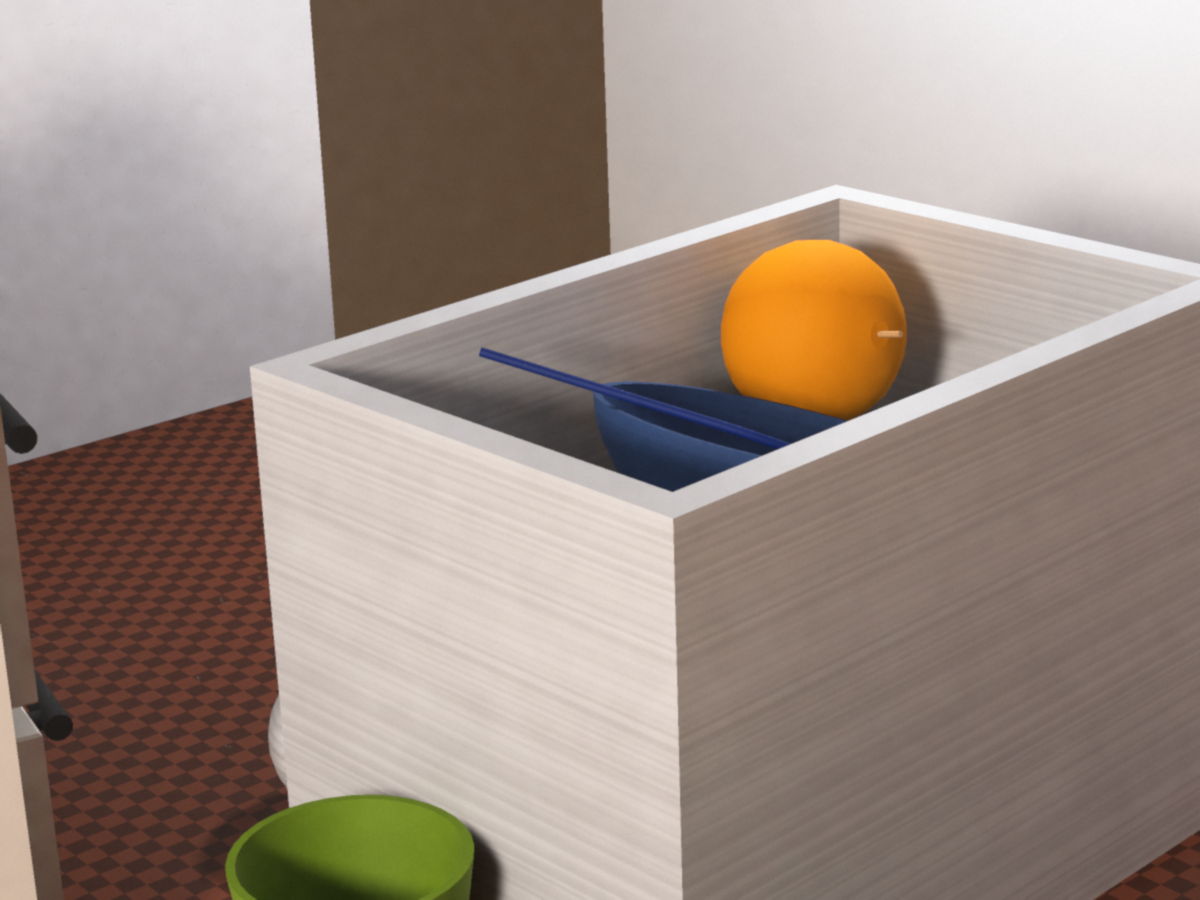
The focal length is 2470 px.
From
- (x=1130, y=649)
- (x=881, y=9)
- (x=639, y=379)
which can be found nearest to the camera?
(x=1130, y=649)

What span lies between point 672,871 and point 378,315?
2762 mm

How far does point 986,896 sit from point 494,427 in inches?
9.51

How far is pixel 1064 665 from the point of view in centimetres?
85.8

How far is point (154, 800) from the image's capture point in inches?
39.59

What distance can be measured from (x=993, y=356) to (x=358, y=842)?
32.1 cm

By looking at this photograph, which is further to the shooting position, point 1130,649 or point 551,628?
point 1130,649

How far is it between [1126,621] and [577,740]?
0.764 feet

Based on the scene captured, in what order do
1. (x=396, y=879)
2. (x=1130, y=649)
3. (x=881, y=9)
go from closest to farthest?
(x=396, y=879), (x=1130, y=649), (x=881, y=9)

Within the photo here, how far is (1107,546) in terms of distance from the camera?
859mm

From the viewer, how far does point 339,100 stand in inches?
131.42

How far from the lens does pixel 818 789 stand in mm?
775

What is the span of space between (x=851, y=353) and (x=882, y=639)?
0.171 m

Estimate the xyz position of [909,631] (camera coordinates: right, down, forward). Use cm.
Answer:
(9.9, 5.8, 78.9)

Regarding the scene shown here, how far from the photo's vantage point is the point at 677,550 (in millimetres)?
700

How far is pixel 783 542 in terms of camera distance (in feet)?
2.404

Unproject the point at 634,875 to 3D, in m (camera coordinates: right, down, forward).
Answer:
(0.011, 0.130, 0.754)

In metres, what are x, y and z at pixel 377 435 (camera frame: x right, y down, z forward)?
(-0.071, -0.005, 0.789)

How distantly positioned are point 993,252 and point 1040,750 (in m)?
0.204

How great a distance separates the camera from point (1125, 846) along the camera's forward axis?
3.014 ft

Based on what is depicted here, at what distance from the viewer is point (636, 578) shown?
0.714 m

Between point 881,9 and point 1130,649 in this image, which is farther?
point 881,9

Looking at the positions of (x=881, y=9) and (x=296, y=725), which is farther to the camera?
(x=881, y=9)
